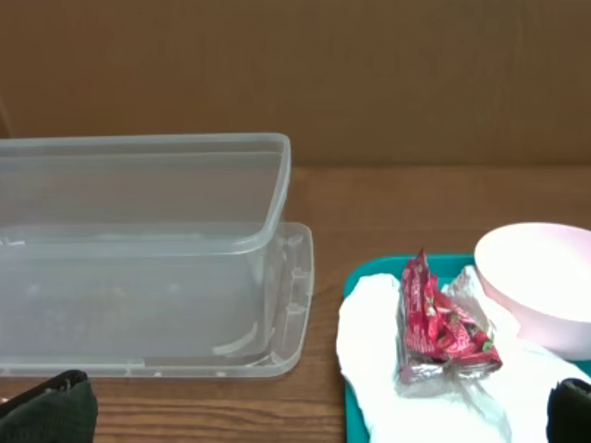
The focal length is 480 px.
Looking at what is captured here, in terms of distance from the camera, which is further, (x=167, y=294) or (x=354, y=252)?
(x=354, y=252)

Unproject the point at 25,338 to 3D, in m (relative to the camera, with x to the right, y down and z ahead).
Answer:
(-0.183, 0.080, 0.332)

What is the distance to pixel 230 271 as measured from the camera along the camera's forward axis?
0.927 feet

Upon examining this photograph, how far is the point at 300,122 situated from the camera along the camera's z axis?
600mm

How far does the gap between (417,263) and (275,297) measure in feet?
0.373

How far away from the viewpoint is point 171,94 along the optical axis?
60.4 cm

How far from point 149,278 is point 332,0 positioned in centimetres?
38.5

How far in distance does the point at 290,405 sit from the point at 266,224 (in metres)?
0.115

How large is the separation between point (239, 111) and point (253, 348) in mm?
360

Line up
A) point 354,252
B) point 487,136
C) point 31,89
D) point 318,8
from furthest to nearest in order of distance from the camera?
point 31,89
point 487,136
point 318,8
point 354,252

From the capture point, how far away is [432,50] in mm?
536

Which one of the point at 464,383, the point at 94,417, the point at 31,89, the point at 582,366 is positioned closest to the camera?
the point at 94,417

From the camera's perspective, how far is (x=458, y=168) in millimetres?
592

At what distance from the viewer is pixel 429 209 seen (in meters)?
0.502

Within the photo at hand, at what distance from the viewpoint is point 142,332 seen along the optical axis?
321 millimetres

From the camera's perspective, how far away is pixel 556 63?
0.527 meters

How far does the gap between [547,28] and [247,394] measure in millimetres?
494

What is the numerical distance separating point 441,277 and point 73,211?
0.357 meters

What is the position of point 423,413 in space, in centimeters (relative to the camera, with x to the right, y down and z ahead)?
(7.3, 11.0, 26.5)

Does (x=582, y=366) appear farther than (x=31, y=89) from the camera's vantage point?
No

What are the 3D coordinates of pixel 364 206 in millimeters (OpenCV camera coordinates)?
(77, -16, 517)

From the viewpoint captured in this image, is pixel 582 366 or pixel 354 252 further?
pixel 354 252

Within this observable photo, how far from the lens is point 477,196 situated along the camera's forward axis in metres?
0.522
